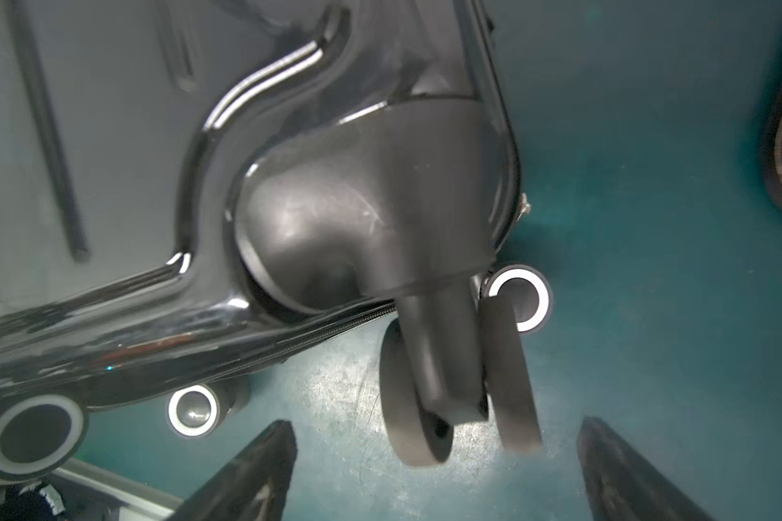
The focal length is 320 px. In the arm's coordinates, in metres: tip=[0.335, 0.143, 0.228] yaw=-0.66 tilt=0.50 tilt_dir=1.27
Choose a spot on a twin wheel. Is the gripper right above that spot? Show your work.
Twin wheel: pixel (460, 390)
Going straight down, the gripper lands at: (430, 424)
Gap right in the picture ≈ 0.010 m
Gap up in the picture ≈ 0.014 m
Picture right, in the arm's axes = (cos(yaw), sin(yaw)) = (cos(-0.66), sin(-0.66)) = (0.790, -0.613)
Picture up, in the arm's axes = (-sin(yaw), cos(yaw)) = (0.613, 0.790)
Move = gap right × picture right + gap up × picture up = 0.010 × (0.790, -0.613) + 0.014 × (0.613, 0.790) = (0.016, 0.005) m
New position = tip + move = (0.335, 0.143) + (0.016, 0.005) = (0.351, 0.148) m
Length of the move = √(0.016² + 0.005²) = 0.017 m
Lined up (within 0.02 m)? 0.017 < 0.02, so yes
